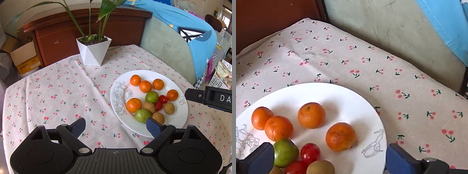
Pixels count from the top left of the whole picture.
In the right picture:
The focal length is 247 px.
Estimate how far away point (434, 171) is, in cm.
8.1
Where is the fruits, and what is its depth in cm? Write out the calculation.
Location: (341, 137)
Endpoints: (326, 144), (354, 130)
Span in pixels = √((354 − 326)² + (144 − 130)²) = 31 px
Real span ≈ 3.1 cm
Distance = focal length × real span ÷ span in pixels = 247 × 3.1 ÷ 31 = 24.7 cm
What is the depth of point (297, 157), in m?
0.248
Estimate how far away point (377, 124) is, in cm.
25.7
